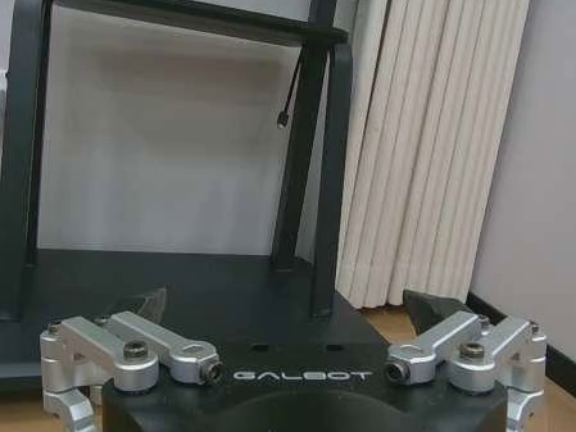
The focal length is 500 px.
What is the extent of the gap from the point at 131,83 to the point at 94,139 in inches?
5.45

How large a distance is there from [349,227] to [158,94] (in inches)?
19.46

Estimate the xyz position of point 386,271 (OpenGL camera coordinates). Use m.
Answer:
(0.219, -0.122, -1.147)

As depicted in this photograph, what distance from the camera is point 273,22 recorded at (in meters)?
0.771

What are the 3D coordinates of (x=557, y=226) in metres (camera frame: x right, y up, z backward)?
(0.548, -0.019, -1.051)

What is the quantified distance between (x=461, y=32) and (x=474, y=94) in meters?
0.135

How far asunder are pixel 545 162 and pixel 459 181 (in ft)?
0.573

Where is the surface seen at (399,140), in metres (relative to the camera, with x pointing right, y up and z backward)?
(0.233, 0.161, -1.061)

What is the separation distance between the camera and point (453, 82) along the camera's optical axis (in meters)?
1.068

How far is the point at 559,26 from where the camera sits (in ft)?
3.414

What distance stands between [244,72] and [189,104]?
5.46 inches

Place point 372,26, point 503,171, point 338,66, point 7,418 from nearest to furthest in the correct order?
point 7,418 → point 338,66 → point 372,26 → point 503,171

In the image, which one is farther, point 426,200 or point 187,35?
point 426,200

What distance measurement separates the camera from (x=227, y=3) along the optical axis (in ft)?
3.312

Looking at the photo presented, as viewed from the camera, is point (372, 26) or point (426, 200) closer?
point (372, 26)

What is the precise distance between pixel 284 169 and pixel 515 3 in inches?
23.85

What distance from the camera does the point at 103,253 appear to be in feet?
3.343

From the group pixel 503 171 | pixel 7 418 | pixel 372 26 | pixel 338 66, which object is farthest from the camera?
pixel 503 171

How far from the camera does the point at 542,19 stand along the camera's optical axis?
1.084 m

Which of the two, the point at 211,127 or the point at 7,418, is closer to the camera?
the point at 7,418

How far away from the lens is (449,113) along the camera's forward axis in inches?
42.76

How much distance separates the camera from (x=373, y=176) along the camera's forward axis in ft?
3.506

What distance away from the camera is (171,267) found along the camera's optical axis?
1.021 metres
